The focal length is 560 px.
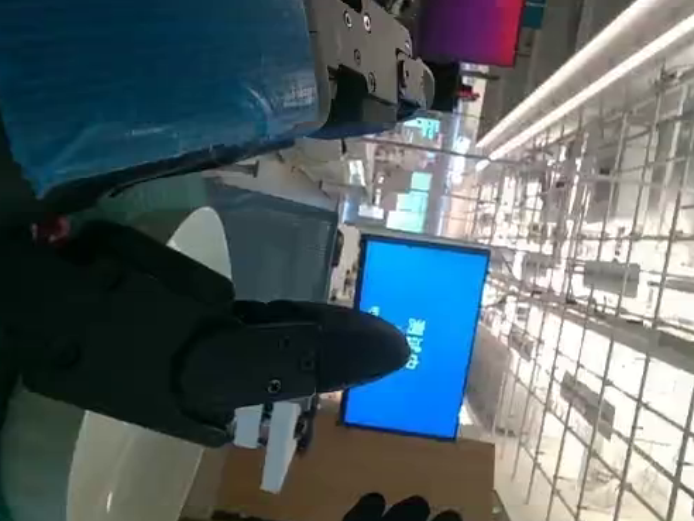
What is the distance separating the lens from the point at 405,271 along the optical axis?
5.358 feet

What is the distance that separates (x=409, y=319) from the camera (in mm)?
1652

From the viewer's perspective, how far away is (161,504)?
0.408 m

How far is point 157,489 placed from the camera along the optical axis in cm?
41.6
